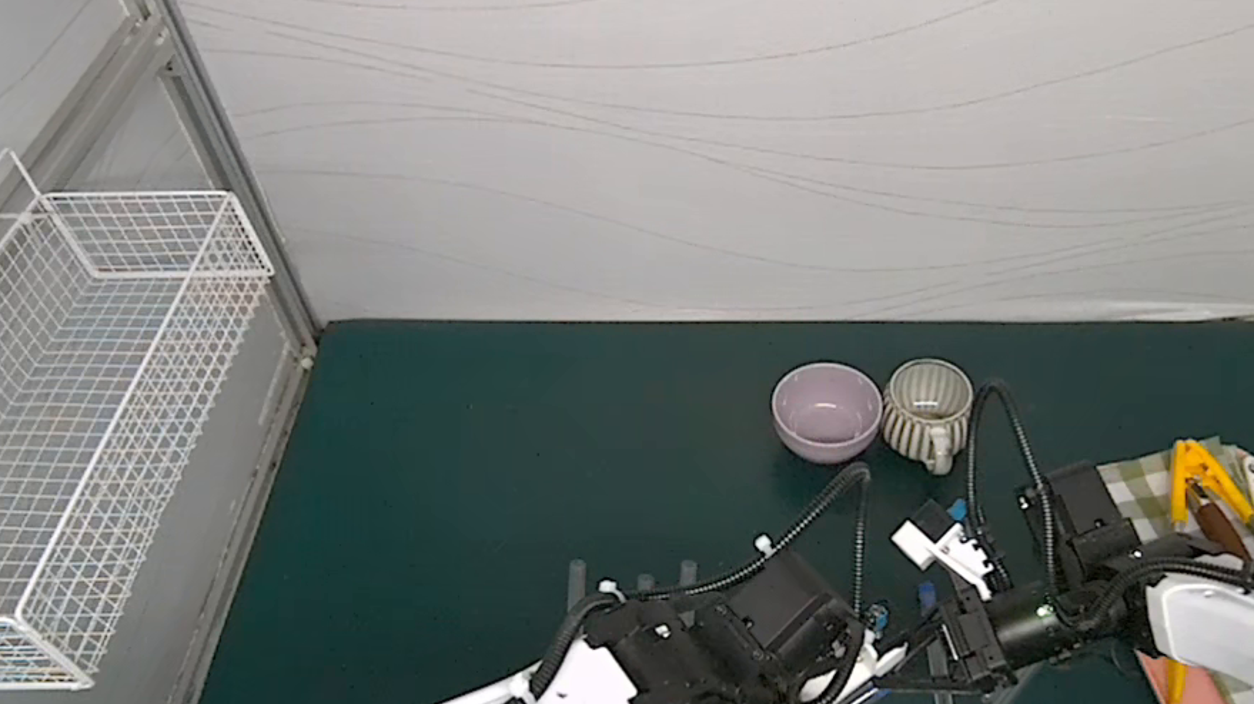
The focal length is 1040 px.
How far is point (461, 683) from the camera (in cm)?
51.5
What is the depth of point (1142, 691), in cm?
94.0
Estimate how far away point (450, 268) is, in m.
1.215
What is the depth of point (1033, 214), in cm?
116.1
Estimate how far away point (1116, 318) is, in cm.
128.1
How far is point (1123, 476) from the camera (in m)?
1.083
